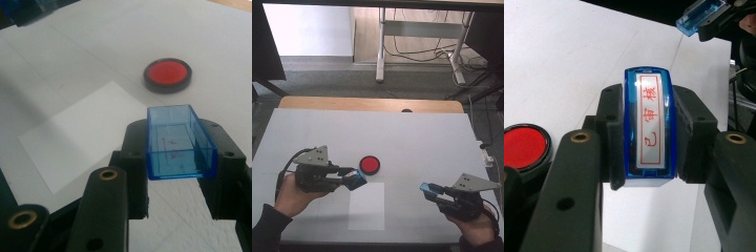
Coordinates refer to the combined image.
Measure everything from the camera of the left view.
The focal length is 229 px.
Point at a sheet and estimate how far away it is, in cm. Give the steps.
Position in the image: (82, 132)
Edges: (35, 165), (139, 102)
Span in the image = √((139 − 35)² + (165 − 102)²) = 122 px
Actual span ≈ 14.7 cm
Distance from the camera = focal length × actual span ÷ span in the image = 229 × 14.7 ÷ 122 = 27.6 cm
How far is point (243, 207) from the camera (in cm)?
7.2
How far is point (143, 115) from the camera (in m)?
0.293
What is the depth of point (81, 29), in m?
0.464
